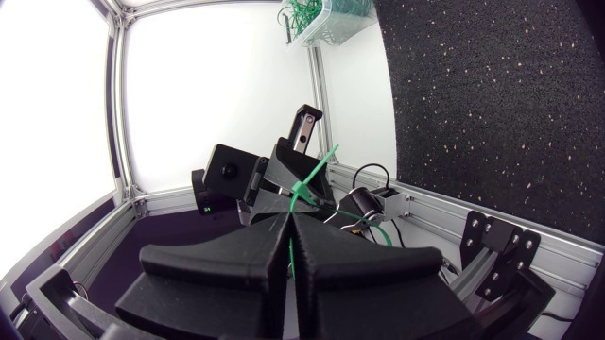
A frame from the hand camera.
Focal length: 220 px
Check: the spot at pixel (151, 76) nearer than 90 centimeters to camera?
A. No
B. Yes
B.
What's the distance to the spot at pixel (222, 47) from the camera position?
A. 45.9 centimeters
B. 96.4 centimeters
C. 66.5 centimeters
C.
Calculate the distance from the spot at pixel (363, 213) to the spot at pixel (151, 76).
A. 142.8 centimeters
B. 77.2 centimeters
B.
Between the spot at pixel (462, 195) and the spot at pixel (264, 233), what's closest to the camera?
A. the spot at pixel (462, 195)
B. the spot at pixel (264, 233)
B.
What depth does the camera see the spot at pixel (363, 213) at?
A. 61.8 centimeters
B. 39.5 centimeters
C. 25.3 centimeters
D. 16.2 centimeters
B.
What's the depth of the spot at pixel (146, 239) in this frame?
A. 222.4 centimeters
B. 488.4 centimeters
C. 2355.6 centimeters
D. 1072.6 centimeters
A.
